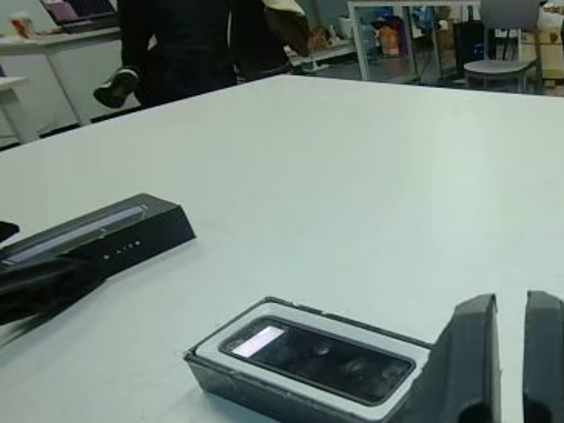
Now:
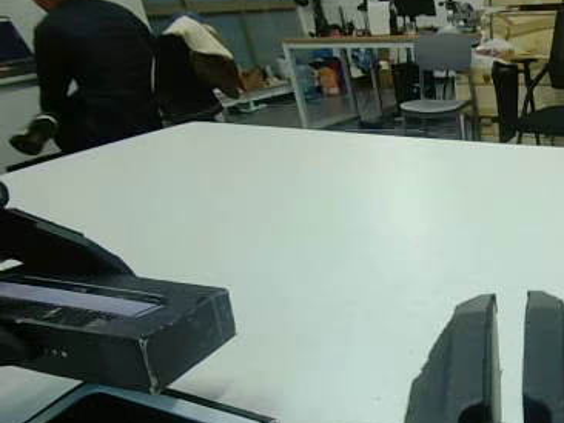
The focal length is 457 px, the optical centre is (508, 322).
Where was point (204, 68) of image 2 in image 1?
[277, 24]
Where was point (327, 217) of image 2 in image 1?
[435, 167]
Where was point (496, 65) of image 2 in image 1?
out of view
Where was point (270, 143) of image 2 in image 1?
[362, 95]
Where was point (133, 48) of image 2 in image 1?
[211, 3]
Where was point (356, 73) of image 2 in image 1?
[417, 32]
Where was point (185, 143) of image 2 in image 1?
[279, 94]
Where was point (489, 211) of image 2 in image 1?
out of view
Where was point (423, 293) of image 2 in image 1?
[549, 242]
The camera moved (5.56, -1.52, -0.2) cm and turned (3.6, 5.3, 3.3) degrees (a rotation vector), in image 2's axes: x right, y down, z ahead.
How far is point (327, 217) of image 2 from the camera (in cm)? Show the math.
Same point in image 1: (435, 167)
Lens distortion: small
Corrected for the turn = (435, 167) rotated by (-3.6, -5.3, -3.3) degrees = (385, 201)
Shift in x = 385 - 327 = 58 px
Pixels from centre = 385 - 508 = -123 px
Depth = (focal length · move right - pixels from centre · move ahead) / shift = (457 · 5.56 - (-123) · (-0.2)) / 58 = (2540.92 - 24.6) / 58 = 2516.32 / 58 = 43.4 cm
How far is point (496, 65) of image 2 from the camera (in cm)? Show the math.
Same point in image 1: out of view, so can't triangulate
Depth ≈ 259.4 cm
